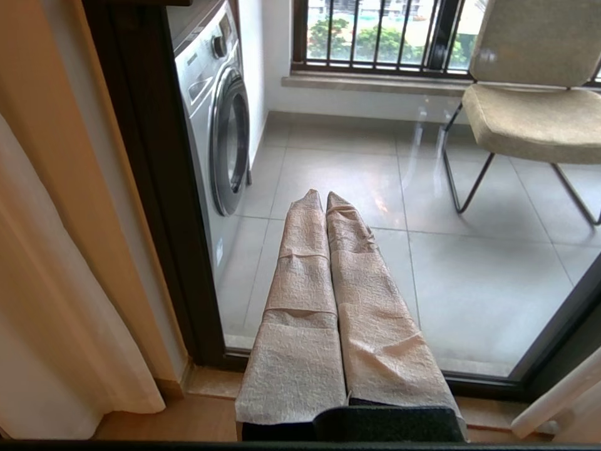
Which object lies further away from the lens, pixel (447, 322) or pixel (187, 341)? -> pixel (447, 322)
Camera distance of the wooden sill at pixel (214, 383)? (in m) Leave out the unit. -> 1.24
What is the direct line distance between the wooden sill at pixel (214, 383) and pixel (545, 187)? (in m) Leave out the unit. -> 1.73
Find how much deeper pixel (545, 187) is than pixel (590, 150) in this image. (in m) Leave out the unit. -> 0.41
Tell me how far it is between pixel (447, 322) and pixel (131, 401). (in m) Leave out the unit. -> 1.05
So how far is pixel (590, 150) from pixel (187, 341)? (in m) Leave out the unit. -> 1.58
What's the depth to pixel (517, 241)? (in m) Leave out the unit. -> 1.70
